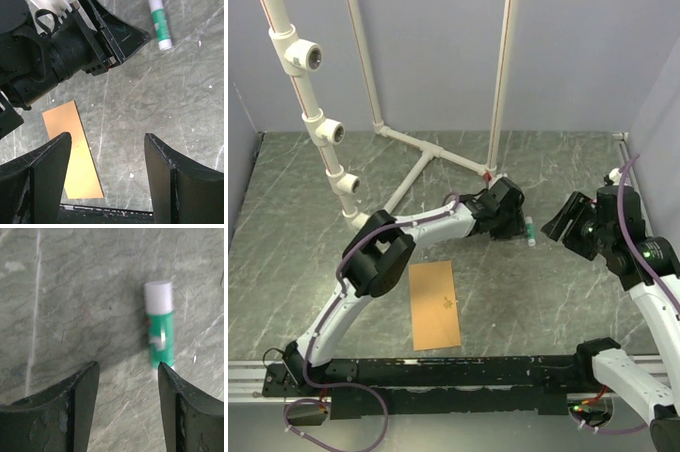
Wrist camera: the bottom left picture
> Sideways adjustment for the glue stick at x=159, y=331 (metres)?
right 0.024 metres
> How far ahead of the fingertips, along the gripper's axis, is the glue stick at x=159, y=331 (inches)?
roughly 0.9 inches
